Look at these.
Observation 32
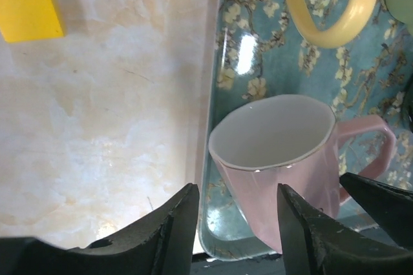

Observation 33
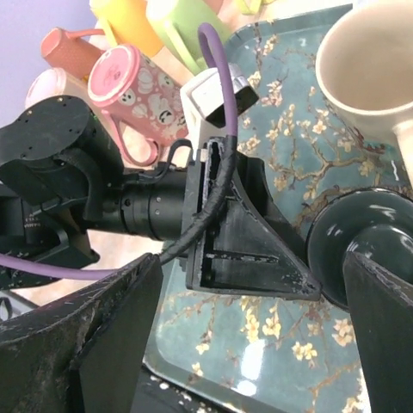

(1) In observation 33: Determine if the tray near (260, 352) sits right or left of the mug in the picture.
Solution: left
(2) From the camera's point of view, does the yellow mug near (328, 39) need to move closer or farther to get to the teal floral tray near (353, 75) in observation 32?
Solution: farther
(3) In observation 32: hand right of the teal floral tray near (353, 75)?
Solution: no
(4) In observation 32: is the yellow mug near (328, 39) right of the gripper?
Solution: yes
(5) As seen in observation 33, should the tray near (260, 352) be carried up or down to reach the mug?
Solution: up
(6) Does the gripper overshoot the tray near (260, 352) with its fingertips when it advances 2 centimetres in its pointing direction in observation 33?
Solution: no
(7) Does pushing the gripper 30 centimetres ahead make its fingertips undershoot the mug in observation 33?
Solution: no
